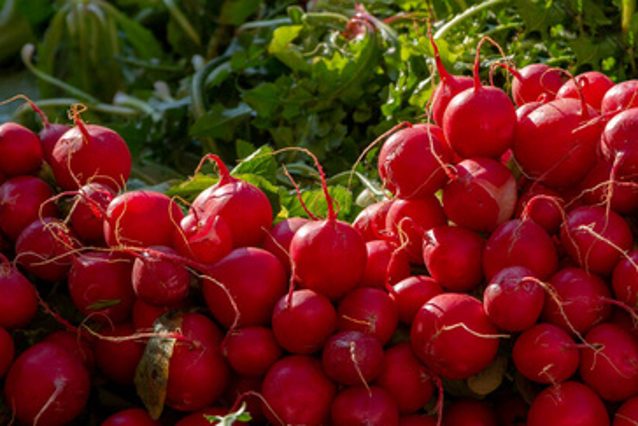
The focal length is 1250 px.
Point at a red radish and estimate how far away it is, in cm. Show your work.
Position in the image: (479, 120)
Endpoints: (479, 156), (481, 41)
Size in the image = sqrt((481 - 479)^2 + (156 - 41)^2) = 115 px
Actual size: about 5.2 cm
Distance from the camera = focal length * actual size / size in the image = 1250 * 5.2 / 115 = 56.5 cm
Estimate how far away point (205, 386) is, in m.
0.54
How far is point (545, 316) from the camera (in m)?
0.55
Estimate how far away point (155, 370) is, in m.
0.54
